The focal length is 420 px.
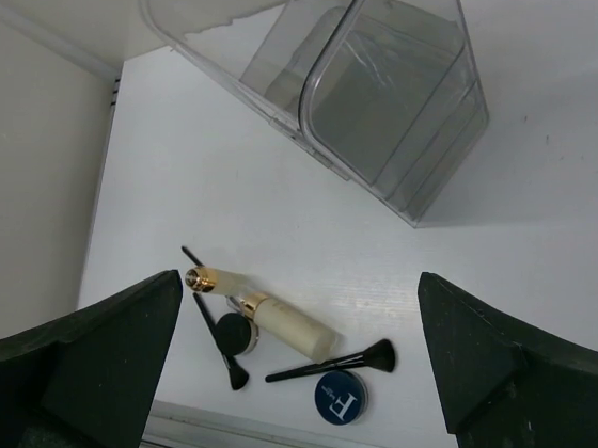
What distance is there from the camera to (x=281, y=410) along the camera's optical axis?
57.2 centimetres

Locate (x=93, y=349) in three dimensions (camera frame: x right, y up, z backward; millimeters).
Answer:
(-46, -28, -94)

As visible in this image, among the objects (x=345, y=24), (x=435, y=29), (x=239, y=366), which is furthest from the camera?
(x=239, y=366)

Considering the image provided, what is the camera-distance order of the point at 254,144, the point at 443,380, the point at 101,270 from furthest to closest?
the point at 101,270 > the point at 254,144 > the point at 443,380

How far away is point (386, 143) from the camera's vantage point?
36.0 centimetres

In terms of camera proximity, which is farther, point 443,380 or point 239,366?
point 239,366

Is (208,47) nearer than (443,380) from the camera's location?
No

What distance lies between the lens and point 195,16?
444 millimetres

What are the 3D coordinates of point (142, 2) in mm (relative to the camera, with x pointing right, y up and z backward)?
(-148, 209, -399)

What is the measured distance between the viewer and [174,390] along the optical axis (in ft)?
2.21

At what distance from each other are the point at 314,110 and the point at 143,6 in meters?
0.24

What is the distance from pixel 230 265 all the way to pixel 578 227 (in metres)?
0.48

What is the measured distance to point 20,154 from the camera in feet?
2.73

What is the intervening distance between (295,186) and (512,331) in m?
0.57

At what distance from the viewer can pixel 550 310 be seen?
43.8cm

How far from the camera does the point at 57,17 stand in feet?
2.76

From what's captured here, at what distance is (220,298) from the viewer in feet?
2.20

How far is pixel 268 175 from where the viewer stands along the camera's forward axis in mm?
680

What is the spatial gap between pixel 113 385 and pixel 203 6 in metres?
0.44

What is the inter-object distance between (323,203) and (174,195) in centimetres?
31.3

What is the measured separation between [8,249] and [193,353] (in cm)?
43.1

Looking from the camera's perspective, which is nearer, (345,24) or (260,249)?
(345,24)

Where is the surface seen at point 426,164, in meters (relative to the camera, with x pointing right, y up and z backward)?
(0.136, 0.063, -0.442)
